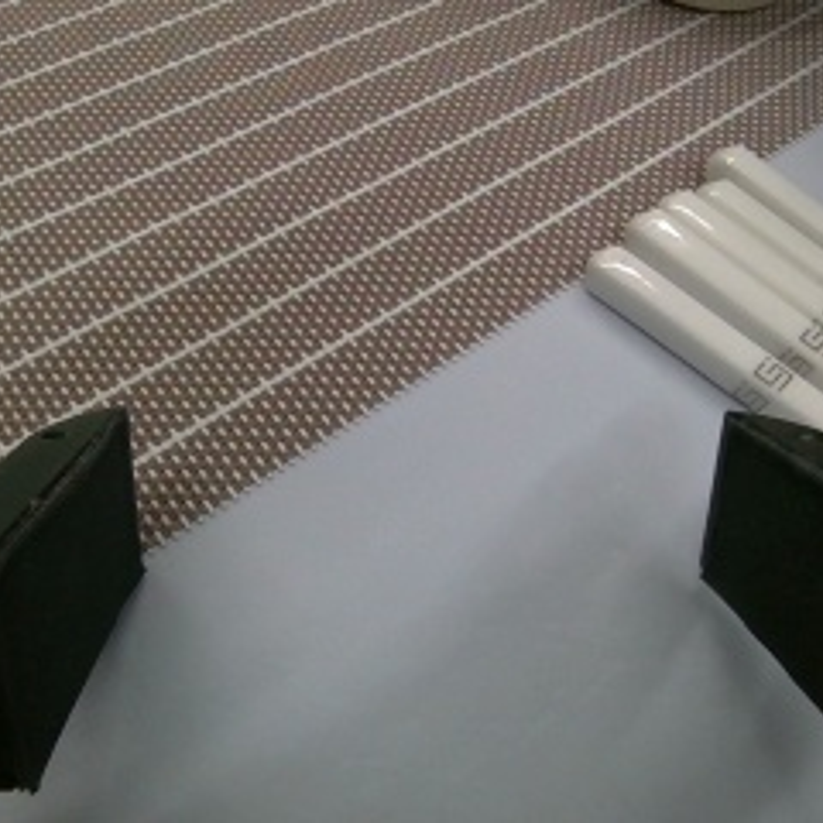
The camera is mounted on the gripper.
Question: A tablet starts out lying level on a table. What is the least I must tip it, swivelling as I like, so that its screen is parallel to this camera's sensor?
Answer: 30 degrees

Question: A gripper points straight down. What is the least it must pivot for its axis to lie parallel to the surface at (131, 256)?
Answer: 90 degrees

